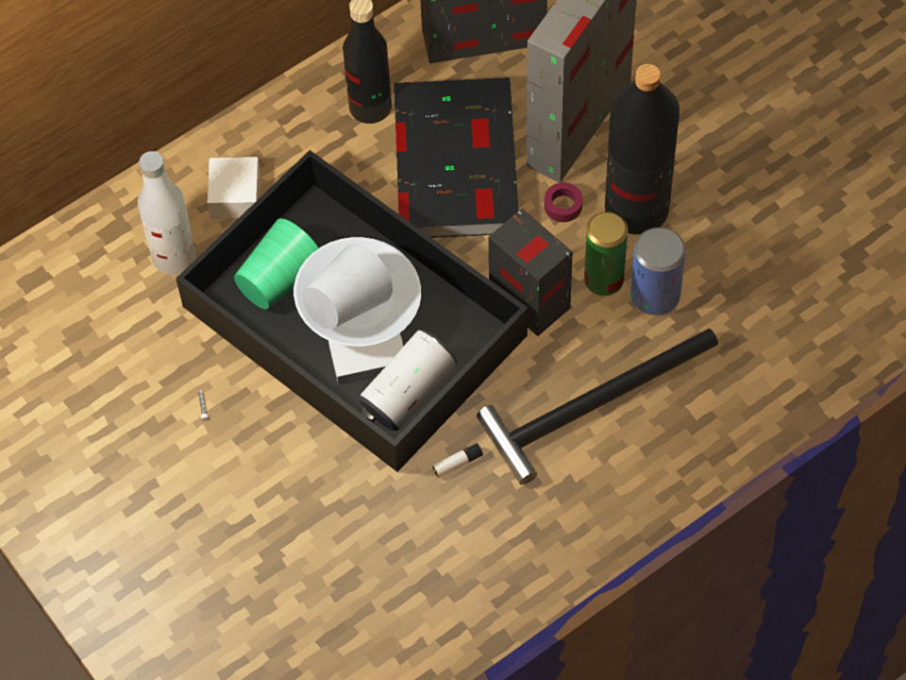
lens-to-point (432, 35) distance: 3.34 m
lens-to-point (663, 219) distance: 3.25 m
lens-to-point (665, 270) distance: 3.09 m
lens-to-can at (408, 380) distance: 3.06 m
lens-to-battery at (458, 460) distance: 3.08 m
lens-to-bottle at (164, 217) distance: 3.12 m
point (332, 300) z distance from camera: 3.05 m
